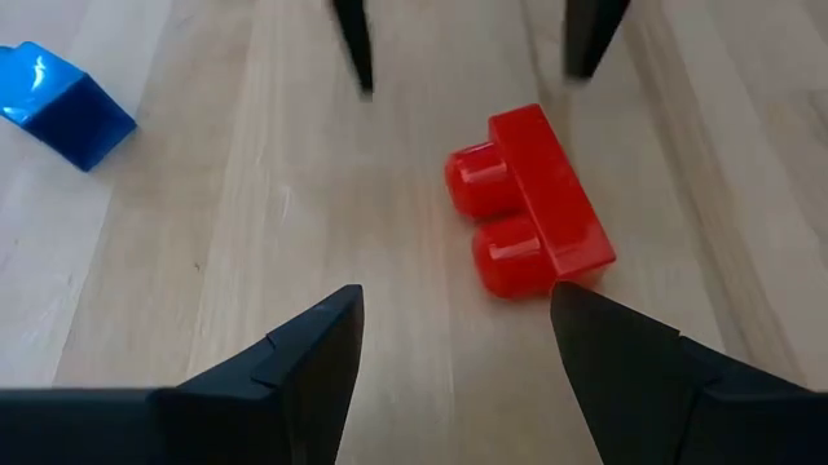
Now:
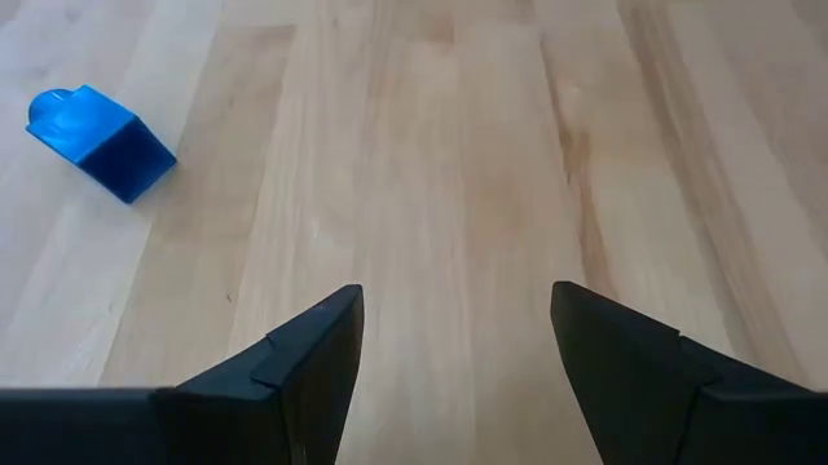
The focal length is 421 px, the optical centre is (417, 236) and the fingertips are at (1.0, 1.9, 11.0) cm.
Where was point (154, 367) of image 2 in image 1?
[119, 338]
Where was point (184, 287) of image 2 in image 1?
[149, 256]
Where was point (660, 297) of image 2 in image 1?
[641, 264]
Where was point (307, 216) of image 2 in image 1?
[277, 182]
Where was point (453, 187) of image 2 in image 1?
[429, 152]
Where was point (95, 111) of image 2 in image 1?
[40, 69]
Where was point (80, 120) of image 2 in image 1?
[24, 78]
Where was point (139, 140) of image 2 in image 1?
[91, 100]
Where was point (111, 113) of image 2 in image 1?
[59, 70]
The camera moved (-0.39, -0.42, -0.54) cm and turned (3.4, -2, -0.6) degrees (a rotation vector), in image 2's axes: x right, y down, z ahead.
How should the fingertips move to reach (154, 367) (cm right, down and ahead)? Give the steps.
In image 1: (119, 338)
Lens distortion: small
With the camera's turn undone = (119, 338) rotated by (-3.4, 2, 0.6) degrees = (135, 359)
Disparity in x = 135 - 154 = -19 px
Pixels from centre = 135 - 417 = -282 px
Depth = (focal length * move right - pixels from centre * move ahead) / disparity = (421 * (-0.39) - (-282) * (-0.54)) / (-19) = (-164.19 - 152.28) / (-19) = -316.47 / (-19) = 16.7 cm
Right of the camera = (x - centre x) * depth / focal length = (154 - 417) * 16.7 / 421 = -10.4 cm
Down from the camera = (y - centre y) * depth / focal length = (367 - 236) * 16.7 / 421 = 5.2 cm
Offset = (right, down, depth) - fingertips = (-10.4, 5.2, 16.7) - (1.0, 1.9, 11.0) = (-11.4, 3.3, 5.7) cm
If I closed now, would that point be between the fingertips? no
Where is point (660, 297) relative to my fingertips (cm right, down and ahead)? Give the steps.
In image 1: (641, 264)
Lens distortion: small
With the camera's turn undone = (641, 264) rotated by (-3.4, 2, 0.6) degrees = (661, 293)
Disparity in y = 293 - 297 = -4 px, too small to triangulate
Depth by eye ≈ 16.0 cm
Right of the camera = (x - centre x) * depth / focal length = (660 - 417) * 16.0 / 421 = 9.2 cm
Down from the camera = (y - centre y) * depth / focal length = (297 - 236) * 16.0 / 421 = 2.3 cm
Offset = (right, down, depth) - fingertips = (9.2, 2.3, 16.0) - (1.0, 1.9, 11.0) = (8.2, 0.4, 5.0) cm
If I closed now, would that point be between the fingertips? no
